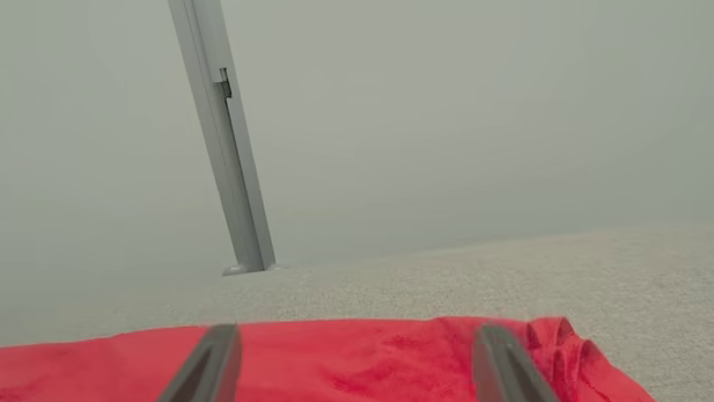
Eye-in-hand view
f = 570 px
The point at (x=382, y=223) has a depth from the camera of 0.77 m.
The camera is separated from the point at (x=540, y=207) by 0.76 m.
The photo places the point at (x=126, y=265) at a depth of 0.80 m.
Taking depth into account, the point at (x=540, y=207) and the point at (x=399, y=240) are 0.19 m apart.
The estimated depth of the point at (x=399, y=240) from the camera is 0.78 m.
